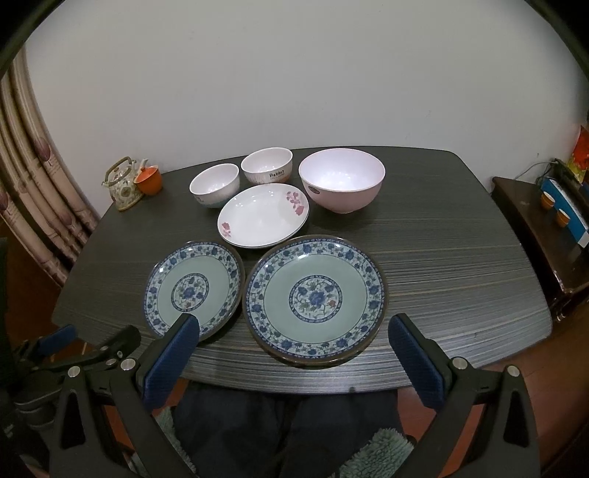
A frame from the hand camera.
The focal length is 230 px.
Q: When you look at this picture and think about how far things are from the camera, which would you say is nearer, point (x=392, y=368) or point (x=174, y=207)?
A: Point (x=392, y=368)
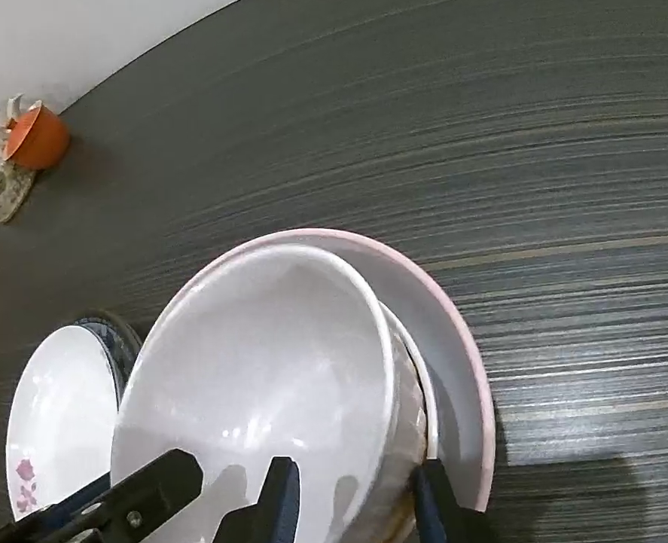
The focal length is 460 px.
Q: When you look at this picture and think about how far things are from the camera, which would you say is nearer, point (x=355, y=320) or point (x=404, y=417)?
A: Point (x=404, y=417)
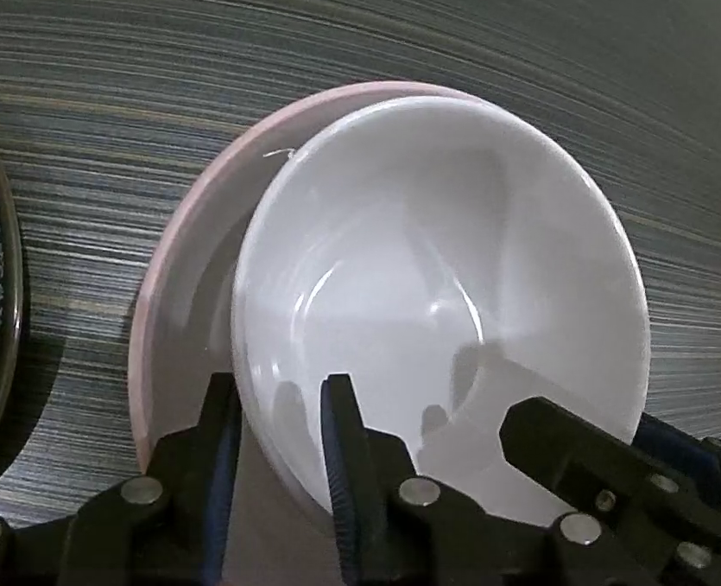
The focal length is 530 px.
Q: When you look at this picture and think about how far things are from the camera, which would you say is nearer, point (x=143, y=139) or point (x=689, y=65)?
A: Point (x=143, y=139)
